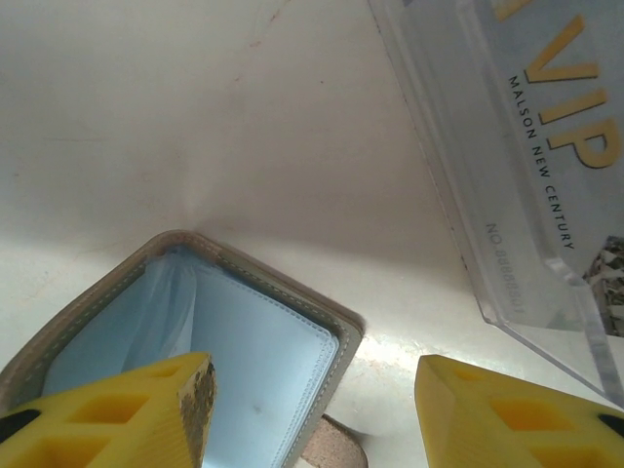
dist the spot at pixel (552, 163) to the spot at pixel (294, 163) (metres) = 0.072
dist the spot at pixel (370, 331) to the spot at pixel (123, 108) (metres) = 0.120
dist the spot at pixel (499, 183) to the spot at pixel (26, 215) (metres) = 0.191
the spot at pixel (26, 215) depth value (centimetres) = 17.1
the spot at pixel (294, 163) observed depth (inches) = 4.9
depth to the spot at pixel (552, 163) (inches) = 3.0
